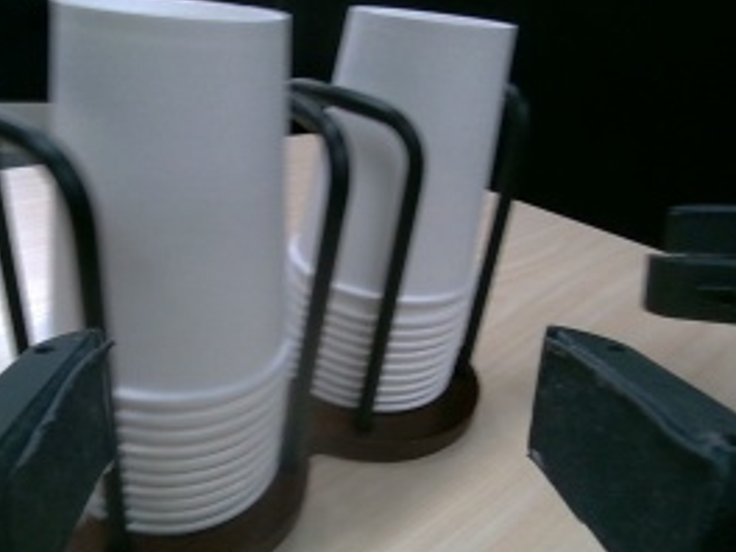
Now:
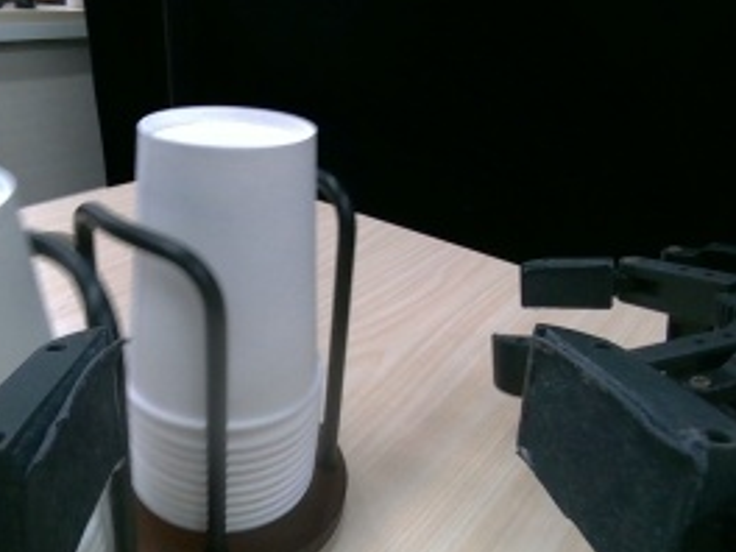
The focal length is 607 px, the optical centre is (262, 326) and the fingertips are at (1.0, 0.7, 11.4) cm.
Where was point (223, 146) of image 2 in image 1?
[436, 21]
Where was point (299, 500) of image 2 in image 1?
[438, 395]
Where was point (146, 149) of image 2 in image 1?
[359, 24]
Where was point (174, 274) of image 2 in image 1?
[380, 139]
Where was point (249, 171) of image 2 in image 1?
[457, 48]
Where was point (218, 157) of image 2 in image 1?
[432, 32]
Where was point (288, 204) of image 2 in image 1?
[485, 87]
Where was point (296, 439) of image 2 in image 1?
[451, 328]
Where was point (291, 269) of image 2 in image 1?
[477, 151]
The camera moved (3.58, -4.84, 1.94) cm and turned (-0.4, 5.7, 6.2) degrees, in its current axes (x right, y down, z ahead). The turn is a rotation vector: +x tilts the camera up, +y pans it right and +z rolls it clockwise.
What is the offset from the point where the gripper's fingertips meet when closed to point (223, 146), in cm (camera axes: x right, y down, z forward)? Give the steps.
In image 1: (436, 21)
Lens distortion: small
With the camera's turn undone = (436, 21) rotated by (0.4, -5.7, -6.2) degrees = (340, 8)
Shift in y = 8 - 146 = -138 px
Pixels from centre = 8 - 326 = -318 px
Depth = (focal length * move down - pixels from centre * move ahead) / shift = (607 * (-4.84) - (-318) * 1.94) / (-138) = (-2937.88 - (-616.92)) / (-138) = -2320.96 / (-138) = 16.8 cm
Right of the camera = (x - centre x) * depth / focal length = (223 - 262) * 16.8 / 607 = -1.1 cm
Down from the camera = (y - centre y) * depth / focal length = (146 - 326) * 16.8 / 607 = -5.0 cm
Offset = (right, down, depth) - fingertips = (-1.1, -5.0, 16.8) - (1.0, 0.7, 11.4) = (-2.1, -5.7, 5.4) cm
Between the fingers? no
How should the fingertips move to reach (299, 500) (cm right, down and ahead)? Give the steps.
In image 1: (438, 395)
Lens distortion: small
With the camera's turn undone = (438, 395) rotated by (0.4, -5.7, -6.2) degrees = (380, 373)
Shift in y = 373 - 500 = -127 px
Pixels from centre = 373 - 326 = 47 px
Depth = (focal length * move down - pixels from centre * move ahead) / shift = (607 * (-4.84) - 47 * 1.94) / (-127) = (-2937.88 - 91.18) / (-127) = -3029.06 / (-127) = 23.9 cm
Right of the camera = (x - centre x) * depth / focal length = (299 - 262) * 23.9 / 607 = 1.5 cm
Down from the camera = (y - centre y) * depth / focal length = (500 - 326) * 23.9 / 607 = 6.9 cm
Offset = (right, down, depth) - fingertips = (1.5, 6.9, 23.9) - (1.0, 0.7, 11.4) = (0.5, 6.2, 12.5) cm
Between the fingers? no
